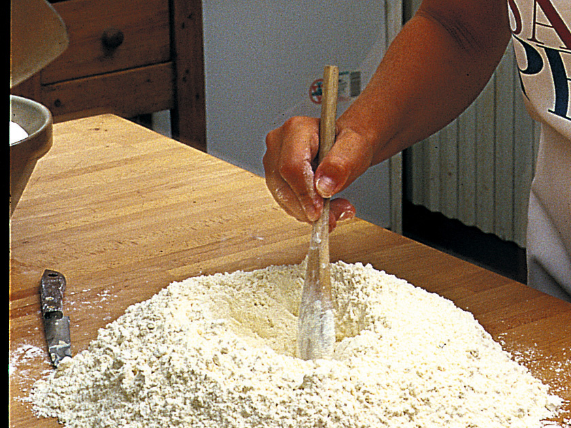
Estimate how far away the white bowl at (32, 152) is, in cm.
272.3
